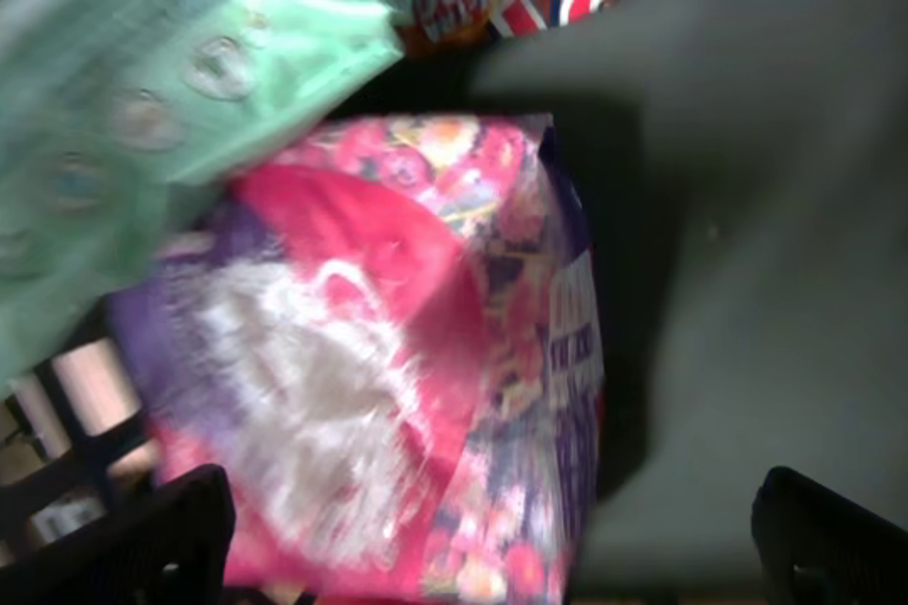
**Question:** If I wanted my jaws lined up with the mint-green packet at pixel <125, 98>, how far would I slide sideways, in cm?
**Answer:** left 7.2

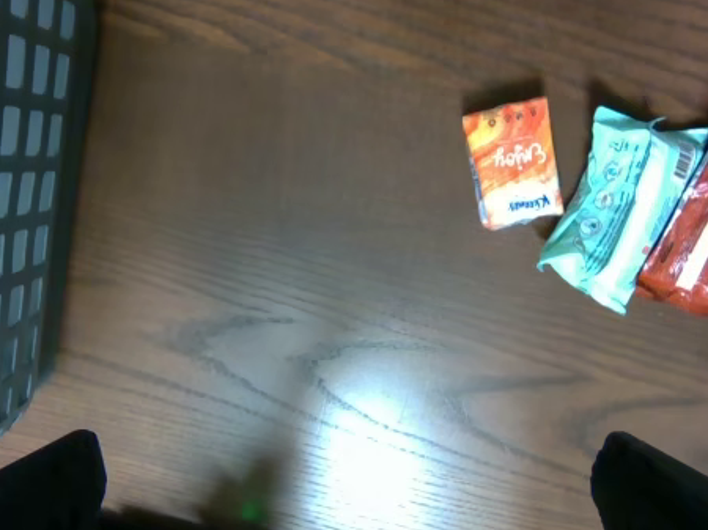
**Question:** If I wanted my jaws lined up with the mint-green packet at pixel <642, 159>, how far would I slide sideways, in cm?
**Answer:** right 17.7

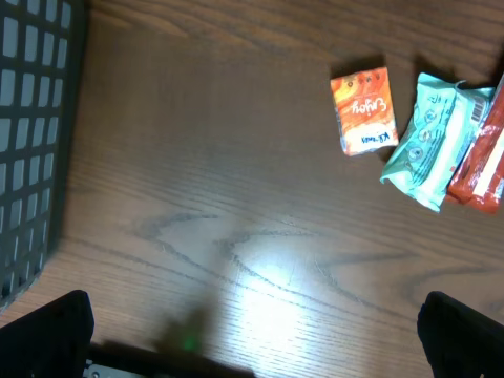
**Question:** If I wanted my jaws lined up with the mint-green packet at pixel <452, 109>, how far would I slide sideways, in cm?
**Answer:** right 17.6

